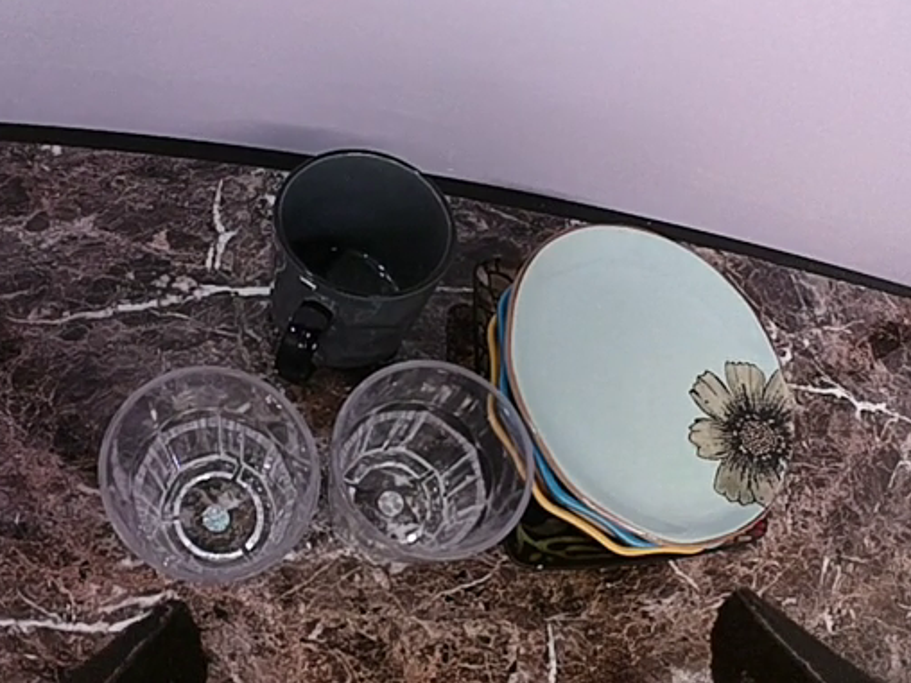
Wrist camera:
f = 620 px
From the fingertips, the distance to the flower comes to 30cm.
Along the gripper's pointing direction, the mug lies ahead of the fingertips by 28cm.
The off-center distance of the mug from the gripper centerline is 5cm left.
